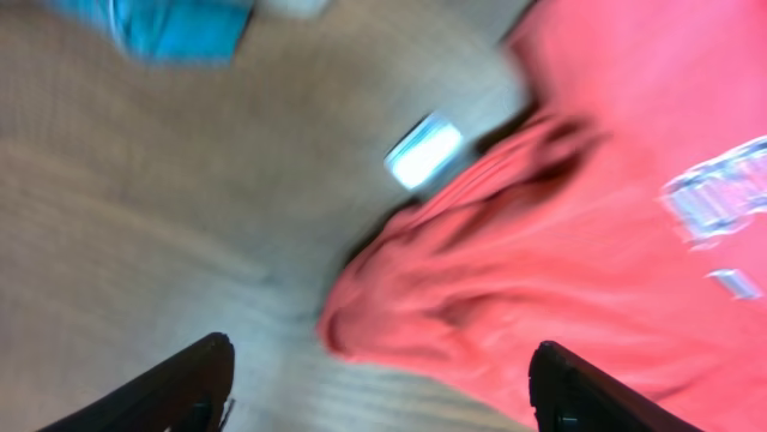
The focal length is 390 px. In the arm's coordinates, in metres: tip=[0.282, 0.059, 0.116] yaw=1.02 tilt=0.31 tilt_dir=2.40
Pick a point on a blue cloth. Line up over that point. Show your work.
Blue cloth: pixel (163, 30)
Spot straight below the gripper: (369, 244)
Gap right in the image ≈ -0.092 m
Gap up in the image ≈ 0.102 m
Image right, in the arm's axes = (cos(yaw), sin(yaw)) = (cos(1.02), sin(1.02)) = (0.523, 0.852)
Image up, in the arm's axes = (-sin(yaw), cos(yaw)) = (-0.852, 0.523)
Move = gap right · image right + gap up · image up = -0.092 · (0.523, 0.852) + 0.102 · (-0.852, 0.523) = (-0.135, -0.025) m
Target = tip + move = (0.282, 0.059) + (-0.135, -0.025) = (0.147, 0.034) m
Length of the move = √((-0.135)² + (-0.025)²) = 0.137 m
Lined up before moving (within 0.02 m)? 0.137 ≥ 0.02, so no
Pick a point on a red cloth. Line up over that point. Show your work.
Red cloth: pixel (536, 257)
Spot straight below the gripper: (369, 244)
Gap right in the image ≈ 0.096 m
Gap up in the image ≈ -0.009 m
Image right, in the arm's axes = (cos(yaw), sin(yaw)) = (cos(1.02), sin(1.02)) = (0.523, 0.852)
Image up, in the arm's axes = (-sin(yaw), cos(yaw)) = (-0.852, 0.523)
Move = gap right · image right + gap up · image up = 0.096 · (0.523, 0.852) + (-0.009) · (-0.852, 0.523) = (0.058, 0.077) m
Target = tip + move = (0.282, 0.059) + (0.058, 0.077) = (0.340, 0.136) m
Length of the move = √(0.058² + 0.077²) = 0.096 m
Lined up before moving (within 0.02 m)? 0.096 ≥ 0.02, so no
